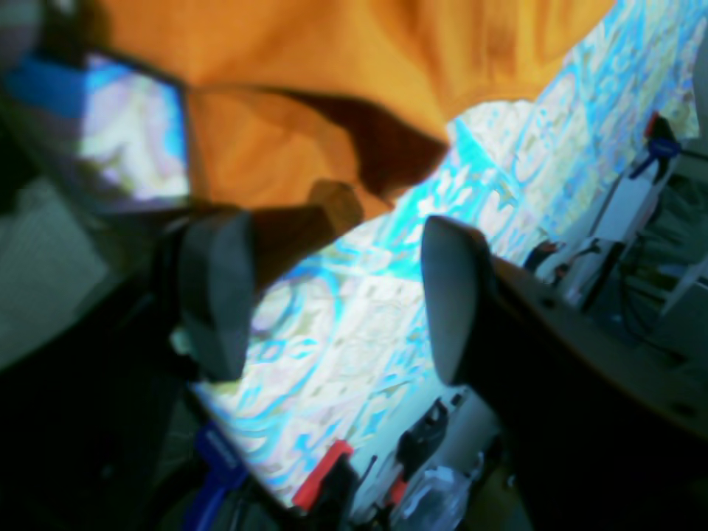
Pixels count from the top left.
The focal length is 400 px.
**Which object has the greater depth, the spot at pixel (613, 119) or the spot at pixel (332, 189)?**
the spot at pixel (613, 119)

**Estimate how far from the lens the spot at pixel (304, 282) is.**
165 millimeters

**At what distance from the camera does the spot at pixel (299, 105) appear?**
114 millimeters

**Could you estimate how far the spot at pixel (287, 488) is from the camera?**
258 millimeters

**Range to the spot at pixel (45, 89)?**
76 millimeters

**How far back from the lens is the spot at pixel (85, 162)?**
86 millimeters

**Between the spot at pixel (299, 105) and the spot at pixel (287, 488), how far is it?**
240 millimeters

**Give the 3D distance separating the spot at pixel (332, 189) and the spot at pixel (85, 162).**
71 millimeters

